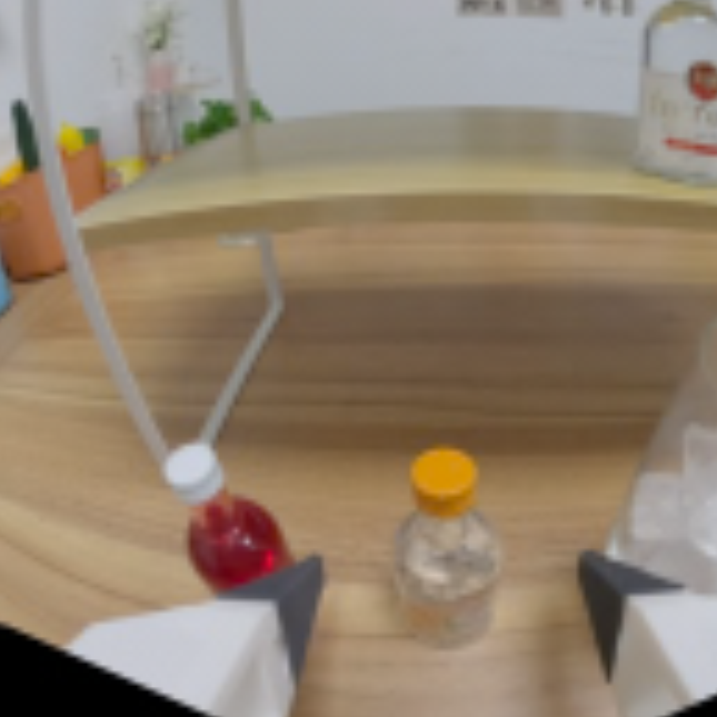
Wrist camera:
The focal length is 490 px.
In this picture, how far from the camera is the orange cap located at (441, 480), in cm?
I'd say 12.9 cm.
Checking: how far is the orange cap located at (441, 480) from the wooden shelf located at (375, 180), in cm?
Roughly 9.7 cm.
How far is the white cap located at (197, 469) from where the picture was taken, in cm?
I'd estimate 14.1 cm.
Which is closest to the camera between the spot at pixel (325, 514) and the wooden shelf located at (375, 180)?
It's the wooden shelf located at (375, 180).
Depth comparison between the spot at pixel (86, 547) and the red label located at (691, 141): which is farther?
That's the spot at pixel (86, 547).
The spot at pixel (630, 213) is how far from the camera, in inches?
It's roughly 5.1 in from the lens.
